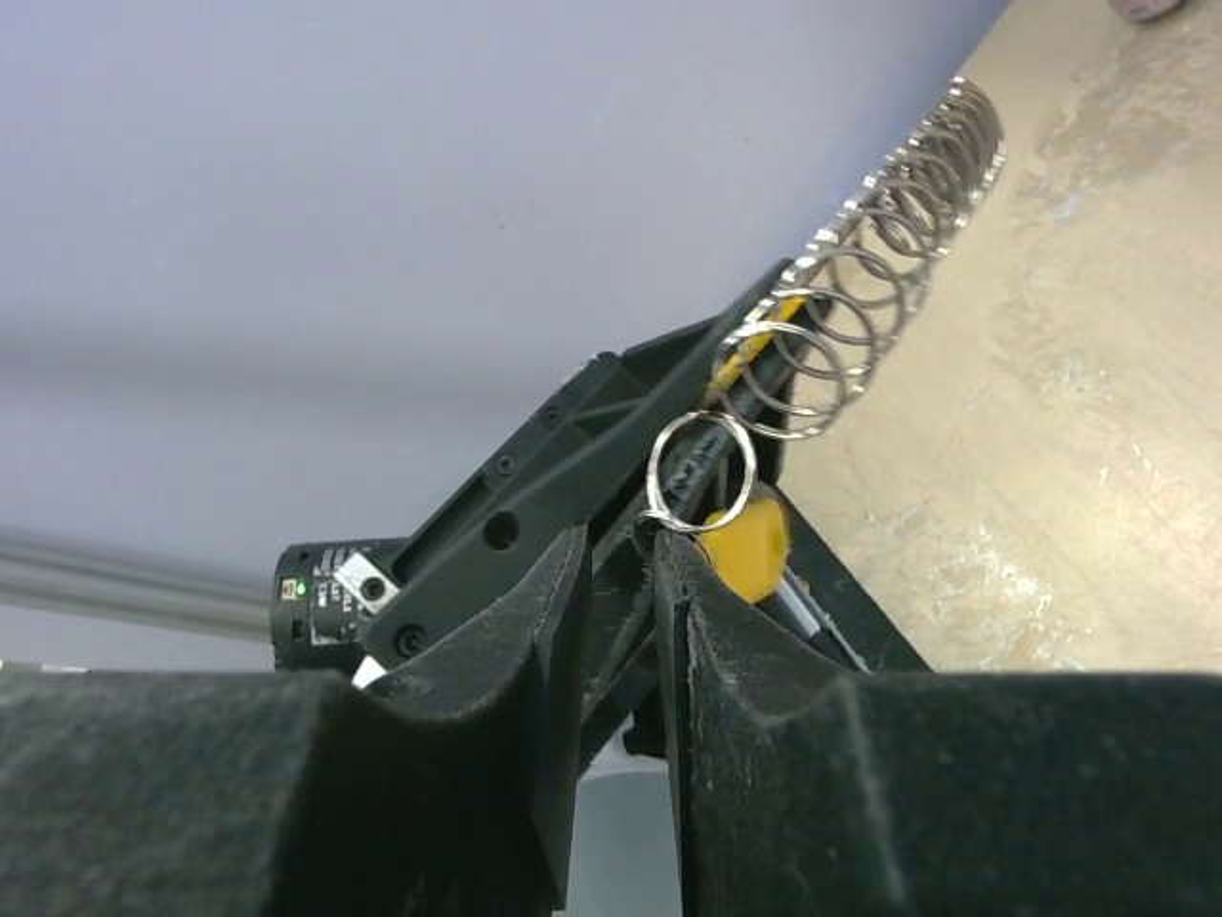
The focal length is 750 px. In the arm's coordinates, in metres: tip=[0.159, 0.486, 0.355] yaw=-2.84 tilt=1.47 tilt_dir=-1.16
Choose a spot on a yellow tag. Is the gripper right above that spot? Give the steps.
Yellow tag: pixel (749, 553)
Going straight down, the gripper lands at: (642, 557)
Gap right in the picture ~ 0.011 m
Gap up in the picture ~ 0.004 m
Picture right, in the arm's axes = (cos(yaw), sin(yaw)) = (cos(-2.84), sin(-2.84)) = (-0.955, -0.297)
Picture up, in the arm's axes = (-sin(yaw), cos(yaw)) = (0.297, -0.955)
Move = gap right * picture right + gap up * picture up = 0.011 * (-0.955, -0.297) + 0.004 * (0.297, -0.955) = (-0.009, -0.007) m
New position = tip + move = (0.159, 0.486) + (-0.009, -0.007) = (0.150, 0.479) m
Length of the move = sqrt((-0.009)**2 + (-0.007)**2) = 0.011 m
Lined up (within 0.02 m)? 0.011 < 0.02, so yes
